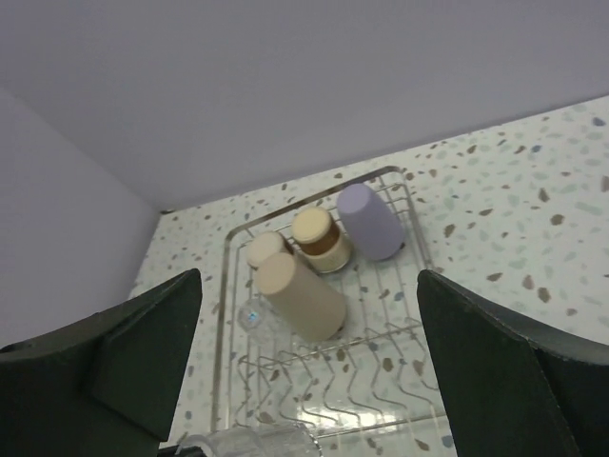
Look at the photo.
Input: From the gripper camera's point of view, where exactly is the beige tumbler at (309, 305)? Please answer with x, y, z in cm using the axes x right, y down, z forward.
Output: (-0.3, 9.1, 48.2)
